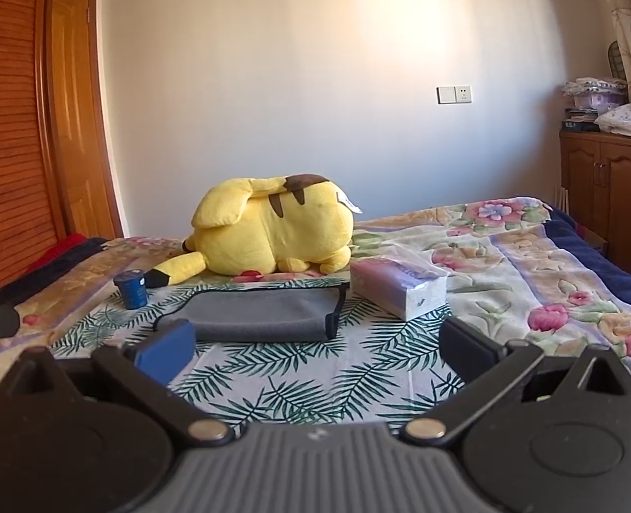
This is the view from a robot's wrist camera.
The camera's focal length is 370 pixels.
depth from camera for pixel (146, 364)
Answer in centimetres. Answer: Around 9.2 centimetres.
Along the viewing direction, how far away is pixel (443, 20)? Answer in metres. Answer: Around 1.437 metres.
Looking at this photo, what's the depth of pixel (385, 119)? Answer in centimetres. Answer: Around 164.4 centimetres.
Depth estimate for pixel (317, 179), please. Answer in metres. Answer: Around 0.837 metres.
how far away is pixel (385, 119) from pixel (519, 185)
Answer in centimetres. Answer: Around 75.9 centimetres.
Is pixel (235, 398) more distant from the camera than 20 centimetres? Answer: Yes.
